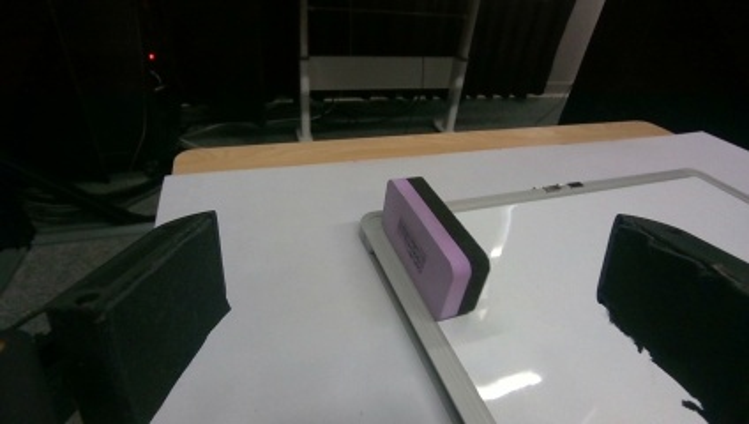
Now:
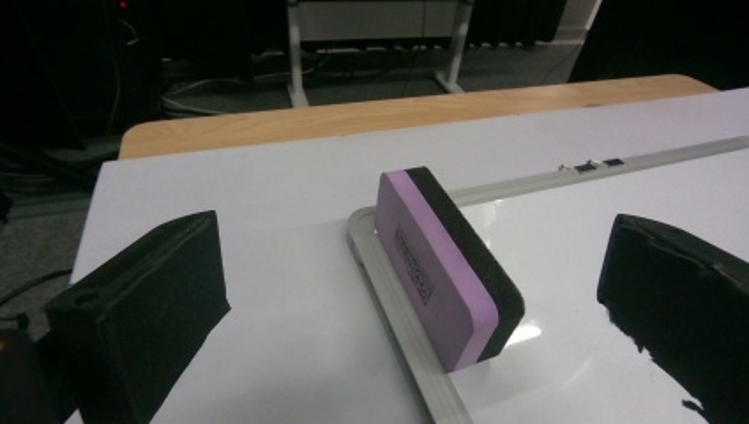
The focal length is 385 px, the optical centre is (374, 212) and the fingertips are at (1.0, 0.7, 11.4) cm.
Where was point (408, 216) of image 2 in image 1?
[408, 207]
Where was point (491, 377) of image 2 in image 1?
[470, 325]
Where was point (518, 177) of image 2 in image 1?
[498, 195]
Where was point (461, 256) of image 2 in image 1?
[445, 232]
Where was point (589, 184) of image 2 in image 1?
[555, 200]
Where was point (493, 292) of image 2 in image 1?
[468, 254]
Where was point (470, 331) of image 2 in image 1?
[451, 280]
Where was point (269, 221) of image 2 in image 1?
[296, 222]
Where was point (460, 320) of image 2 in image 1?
[443, 274]
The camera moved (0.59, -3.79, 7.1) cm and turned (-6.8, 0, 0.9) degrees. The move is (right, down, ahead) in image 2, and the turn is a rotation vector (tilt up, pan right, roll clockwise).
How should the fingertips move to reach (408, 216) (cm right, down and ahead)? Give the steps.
Match in image 1: (408, 207)
Lens distortion: small
With the camera's turn undone = (408, 207) rotated by (6.8, 0, -0.9) degrees = (408, 160)
Disparity in y = 160 - 216 = -56 px
Pixels from centre = 160 - 212 = -52 px
Depth = (focal length * move down - pixels from centre * move ahead) / disparity = (385 * (-3.79) - (-52) * 7.1) / (-56) = (-1459.15 - (-369.2)) / (-56) = -1089.95 / (-56) = 19.5 cm
Right of the camera = (x - centre x) * depth / focal length = (408 - 374) * 19.5 / 385 = 1.7 cm
Down from the camera = (y - centre y) * depth / focal length = (216 - 212) * 19.5 / 385 = 0.2 cm
From the fingertips = (right, down, depth) - fingertips = (1.7, 0.2, 19.5) - (1.0, 0.7, 11.4) = (0.7, -0.5, 8.1) cm
Would the fingertips close on that exact spot? no
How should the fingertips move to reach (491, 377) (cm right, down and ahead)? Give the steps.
Match in image 1: (470, 325)
Lens distortion: small
With the camera's turn undone = (470, 325) rotated by (6.8, 0, -0.9) degrees = (469, 275)
Disparity in y = 275 - 377 = -102 px
Pixels from centre = 275 - 212 = 63 px
Depth = (focal length * move down - pixels from centre * move ahead) / disparity = (385 * (-3.79) - 63 * 7.1) / (-102) = (-1459.15 - 447.3) / (-102) = -1906.45 / (-102) = 18.7 cm
Right of the camera = (x - centre x) * depth / focal length = (491 - 374) * 18.7 / 385 = 5.7 cm
Down from the camera = (y - centre y) * depth / focal length = (377 - 212) * 18.7 / 385 = 8.0 cm
From the fingertips = (right, down, depth) - fingertips = (5.7, 8.0, 18.7) - (1.0, 0.7, 11.4) = (4.7, 7.3, 7.3) cm
Would the fingertips close on that exact spot? no
